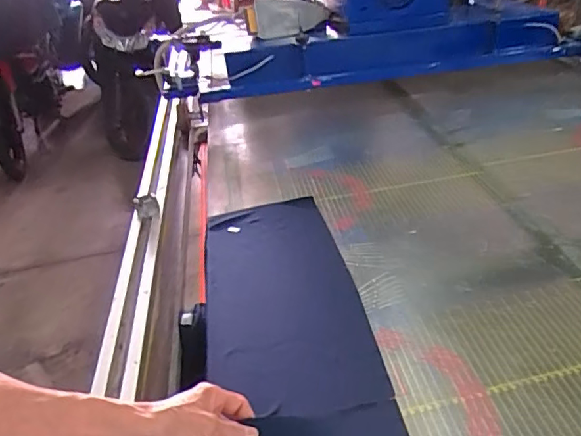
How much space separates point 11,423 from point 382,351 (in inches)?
15.16

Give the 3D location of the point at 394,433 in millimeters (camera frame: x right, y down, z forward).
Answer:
(109, 225, 543)

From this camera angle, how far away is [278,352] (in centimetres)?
66.2

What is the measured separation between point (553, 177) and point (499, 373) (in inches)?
22.81

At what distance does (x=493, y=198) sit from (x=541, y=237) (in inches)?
7.58

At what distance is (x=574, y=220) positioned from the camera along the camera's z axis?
0.836 m

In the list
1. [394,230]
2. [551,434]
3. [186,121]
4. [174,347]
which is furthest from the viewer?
[186,121]

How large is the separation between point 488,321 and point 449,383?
0.114m

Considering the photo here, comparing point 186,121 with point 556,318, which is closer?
point 556,318

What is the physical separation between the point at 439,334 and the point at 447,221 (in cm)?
28.8

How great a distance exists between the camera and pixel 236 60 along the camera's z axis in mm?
1557

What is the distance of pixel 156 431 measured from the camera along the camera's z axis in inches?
19.28

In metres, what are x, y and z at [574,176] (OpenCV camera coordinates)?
(0.571, -0.083, 0.990)

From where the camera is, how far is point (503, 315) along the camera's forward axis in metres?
0.656

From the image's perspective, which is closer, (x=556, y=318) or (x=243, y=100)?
(x=556, y=318)

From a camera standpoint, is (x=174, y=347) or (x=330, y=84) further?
(x=330, y=84)

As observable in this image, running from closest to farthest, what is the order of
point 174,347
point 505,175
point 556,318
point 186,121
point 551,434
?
point 551,434 → point 556,318 → point 174,347 → point 505,175 → point 186,121

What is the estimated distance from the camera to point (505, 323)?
0.642 m

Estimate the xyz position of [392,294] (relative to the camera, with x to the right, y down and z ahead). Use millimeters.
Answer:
(145, 108, 733)

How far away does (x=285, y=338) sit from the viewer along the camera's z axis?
682 millimetres

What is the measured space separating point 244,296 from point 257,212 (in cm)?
19.8

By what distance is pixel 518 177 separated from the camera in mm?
1028

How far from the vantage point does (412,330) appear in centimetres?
66.2
